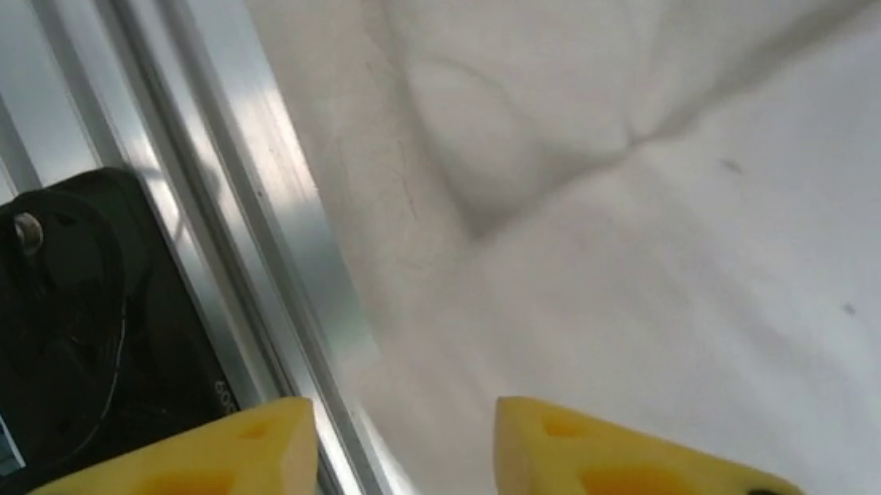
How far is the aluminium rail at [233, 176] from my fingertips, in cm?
About 11.5 cm

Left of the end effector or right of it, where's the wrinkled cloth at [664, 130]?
Right

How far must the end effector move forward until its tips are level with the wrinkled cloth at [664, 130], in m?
About 0.099 m

